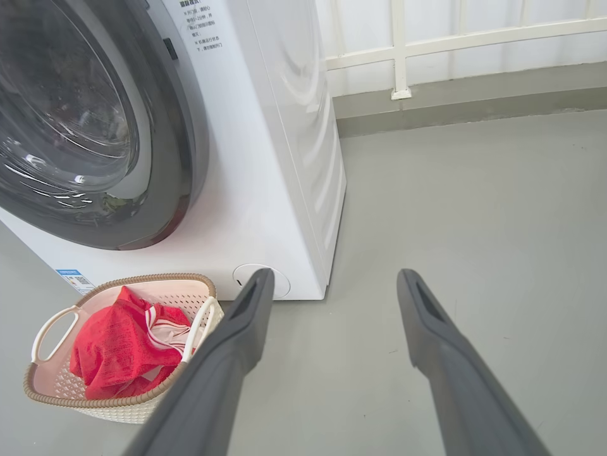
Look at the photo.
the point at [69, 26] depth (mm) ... 317
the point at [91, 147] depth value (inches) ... 17.4
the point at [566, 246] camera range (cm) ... 50.6
